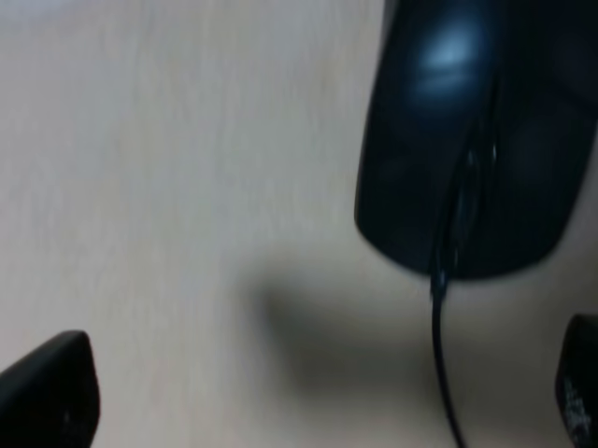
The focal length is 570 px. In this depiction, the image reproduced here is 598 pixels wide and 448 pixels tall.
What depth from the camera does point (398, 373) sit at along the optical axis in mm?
192

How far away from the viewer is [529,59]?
145 mm

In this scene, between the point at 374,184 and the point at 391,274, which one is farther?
the point at 391,274

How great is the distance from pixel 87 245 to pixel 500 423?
0.151 metres

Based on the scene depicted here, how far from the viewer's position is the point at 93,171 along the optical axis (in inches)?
7.49

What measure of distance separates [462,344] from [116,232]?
12.1 centimetres

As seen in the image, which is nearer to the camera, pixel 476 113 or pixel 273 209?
pixel 476 113

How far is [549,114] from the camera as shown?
15.0 cm

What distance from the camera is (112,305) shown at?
0.648ft

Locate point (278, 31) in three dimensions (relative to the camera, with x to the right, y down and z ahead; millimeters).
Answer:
(-6, -59, 177)

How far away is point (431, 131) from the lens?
0.151 metres

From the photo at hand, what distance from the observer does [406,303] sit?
0.616 ft

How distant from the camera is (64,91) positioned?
0.187 m

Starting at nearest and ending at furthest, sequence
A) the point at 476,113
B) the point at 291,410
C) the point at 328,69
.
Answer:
the point at 476,113, the point at 328,69, the point at 291,410

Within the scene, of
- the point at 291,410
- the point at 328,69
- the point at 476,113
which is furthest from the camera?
the point at 291,410

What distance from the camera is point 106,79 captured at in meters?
0.185

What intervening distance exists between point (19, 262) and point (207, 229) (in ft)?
0.222

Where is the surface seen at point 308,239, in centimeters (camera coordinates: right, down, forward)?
(0.3, 0.6, 18.7)

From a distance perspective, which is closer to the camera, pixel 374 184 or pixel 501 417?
pixel 374 184

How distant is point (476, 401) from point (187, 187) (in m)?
0.120

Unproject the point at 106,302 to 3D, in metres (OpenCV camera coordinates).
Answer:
(-0.067, 0.028, 0.198)

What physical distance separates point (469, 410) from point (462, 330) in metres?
0.028

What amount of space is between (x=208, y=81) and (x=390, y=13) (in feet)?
0.196
